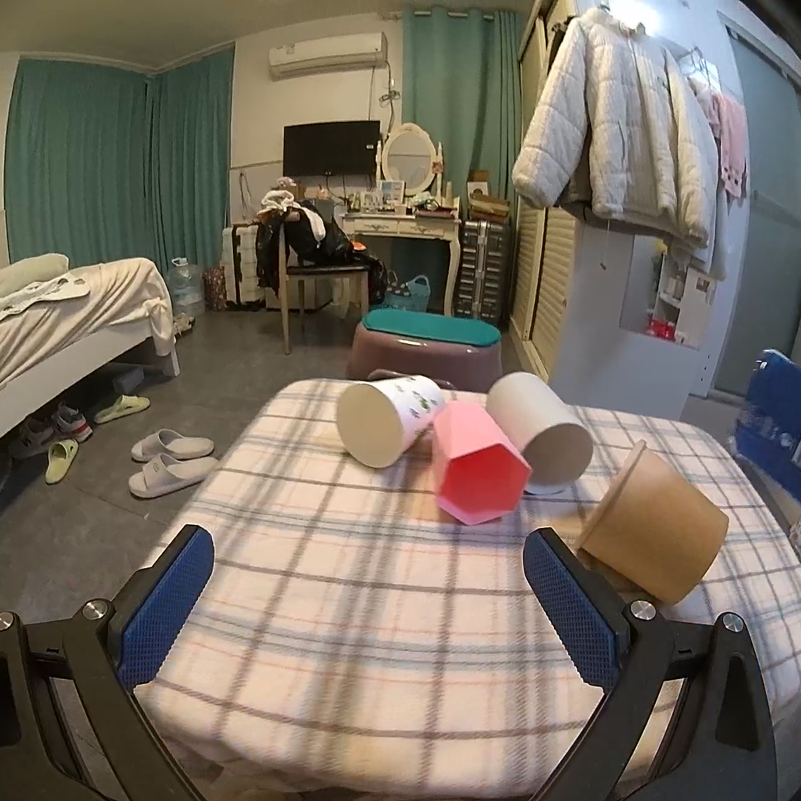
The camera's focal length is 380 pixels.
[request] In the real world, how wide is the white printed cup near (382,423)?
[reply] 92 mm.
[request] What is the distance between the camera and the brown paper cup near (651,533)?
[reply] 169 mm.
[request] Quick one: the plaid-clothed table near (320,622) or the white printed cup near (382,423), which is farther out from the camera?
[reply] The white printed cup.
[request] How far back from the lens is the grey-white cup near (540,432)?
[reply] 257 mm.
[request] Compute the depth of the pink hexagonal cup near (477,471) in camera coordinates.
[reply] 241 mm.
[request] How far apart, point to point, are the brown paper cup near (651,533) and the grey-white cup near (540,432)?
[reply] 112 mm.
